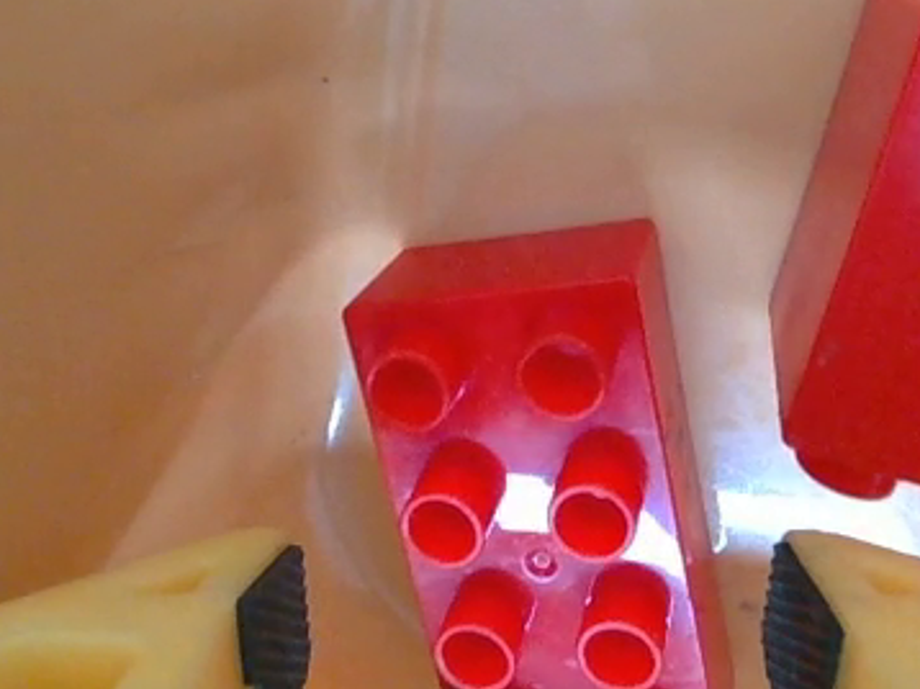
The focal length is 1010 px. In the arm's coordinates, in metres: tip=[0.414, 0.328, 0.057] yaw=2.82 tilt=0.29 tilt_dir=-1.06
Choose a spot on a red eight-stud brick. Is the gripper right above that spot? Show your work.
Red eight-stud brick: pixel (535, 466)
Going straight down, the gripper lands at: (554, 521)
Gap right in the image ~ -0.003 m
Gap up in the image ~ 0.004 m
Image right, in the arm's axes = (cos(yaw), sin(yaw)) = (cos(2.82), sin(2.82)) = (-0.949, 0.316)
Image up, in the arm's axes = (-sin(yaw), cos(yaw)) = (-0.316, -0.949)
Move = gap right * image right + gap up * image up = -0.003 * (-0.949, 0.316) + 0.004 * (-0.316, -0.949) = (0.002, -0.005) m
New position = tip + move = (0.414, 0.328) + (0.002, -0.005) = (0.416, 0.323) m
Distance to move = sqrt(0.002**2 + (-0.005)**2) = 0.005 m
Lined up (within 0.02 m)? 0.005 < 0.02, so yes
